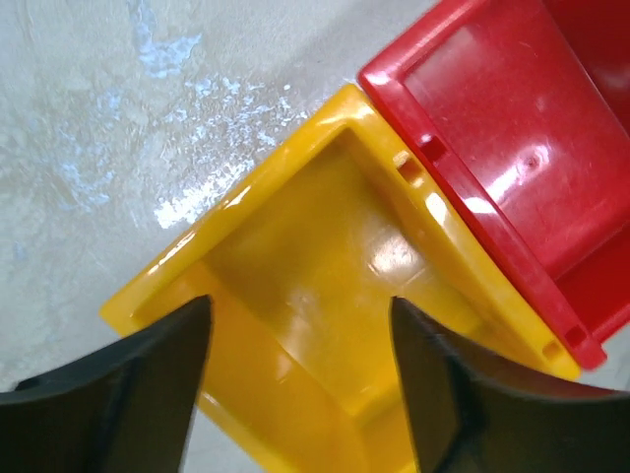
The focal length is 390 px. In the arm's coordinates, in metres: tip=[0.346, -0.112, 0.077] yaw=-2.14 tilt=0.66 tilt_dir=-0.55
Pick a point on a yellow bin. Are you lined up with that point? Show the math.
Yellow bin: at (336, 229)
Where the gripper would land if it went straight down: (305, 263)
Gap right in the picture ≈ 0.016 m
Gap up in the picture ≈ 0.019 m
Picture right, in the arm's axes = (cos(yaw), sin(yaw)) = (cos(-2.14), sin(-2.14)) = (-0.539, -0.842)
Picture up, in the arm's axes = (-sin(yaw), cos(yaw)) = (0.842, -0.539)
Move = gap right × picture right + gap up × picture up = 0.016 × (-0.539, -0.842) + 0.019 × (0.842, -0.539) = (0.007, -0.024) m
Goal = tip + move = (0.346, -0.112) + (0.007, -0.024) = (0.353, -0.136) m
Length of the move = √(0.007² + (-0.024)²) = 0.025 m
Lined up (within 0.02 m)? 0.025 ≥ 0.02, so no
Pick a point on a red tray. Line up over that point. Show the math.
Red tray: at (506, 94)
Where the gripper would land if it went straight down: (305, 263)
Gap right in the picture ≈ 0.103 m
Gap up in the picture ≈ 0.090 m
Picture right, in the arm's axes = (cos(yaw), sin(yaw)) = (cos(-2.14), sin(-2.14)) = (-0.539, -0.842)
Picture up, in the arm's axes = (-sin(yaw), cos(yaw)) = (0.842, -0.539)
Move = gap right × picture right + gap up × picture up = 0.103 × (-0.539, -0.842) + 0.090 × (0.842, -0.539) = (0.020, -0.135) m
Goal = tip + move = (0.346, -0.112) + (0.020, -0.135) = (0.366, -0.247) m
Length of the move = √(0.020² + (-0.135)²) = 0.136 m
Lined up already (within 0.02 m)? 0.136 ≥ 0.02, so no
